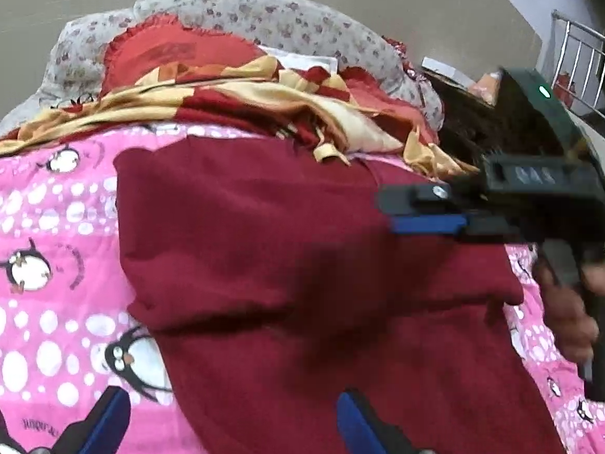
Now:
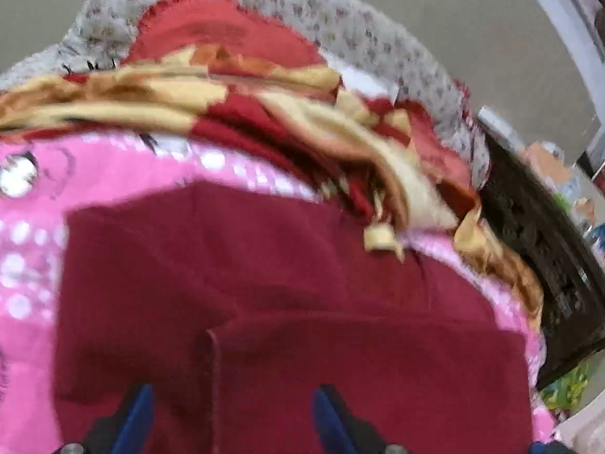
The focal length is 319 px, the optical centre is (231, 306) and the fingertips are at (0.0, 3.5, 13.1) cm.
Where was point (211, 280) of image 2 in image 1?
[216, 181]
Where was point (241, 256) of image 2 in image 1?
[229, 168]
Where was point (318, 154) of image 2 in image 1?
[268, 112]
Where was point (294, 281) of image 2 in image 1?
[268, 179]
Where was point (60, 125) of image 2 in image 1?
[84, 128]
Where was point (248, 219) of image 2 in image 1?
[228, 151]
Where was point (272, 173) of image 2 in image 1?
[239, 132]
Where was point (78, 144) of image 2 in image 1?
[102, 137]
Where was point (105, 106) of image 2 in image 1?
[113, 112]
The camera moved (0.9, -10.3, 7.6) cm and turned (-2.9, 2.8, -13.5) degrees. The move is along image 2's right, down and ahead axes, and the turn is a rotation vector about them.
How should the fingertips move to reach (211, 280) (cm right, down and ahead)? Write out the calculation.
In image 1: (216, 181)
Lens distortion: too large to triangulate
Estimated depth ≈ 17.2 cm
Right of the camera = (x - centre x) × depth / focal length = (211 - 231) × 17.2 / 319 = -1.1 cm
Down from the camera = (y - centre y) × depth / focal length = (280 - 306) × 17.2 / 319 = -1.4 cm
From the fingertips = (right, down, depth) - fingertips = (-1.1, -1.4, 17.2) - (0.0, 3.5, 13.1) = (-1.1, -4.9, 4.1) cm
Between the fingers? no
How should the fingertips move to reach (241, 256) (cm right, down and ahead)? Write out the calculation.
In image 1: (229, 168)
Lens distortion: too large to triangulate
Estimated depth ≈ 18.4 cm
Right of the camera = (x - centre x) × depth / focal length = (241 - 231) × 18.4 / 319 = 0.6 cm
Down from the camera = (y - centre y) × depth / focal length = (256 - 306) × 18.4 / 319 = -2.9 cm
From the fingertips = (right, down, depth) - fingertips = (0.6, -2.9, 18.4) - (0.0, 3.5, 13.1) = (0.6, -6.4, 5.3) cm
Between the fingers? no
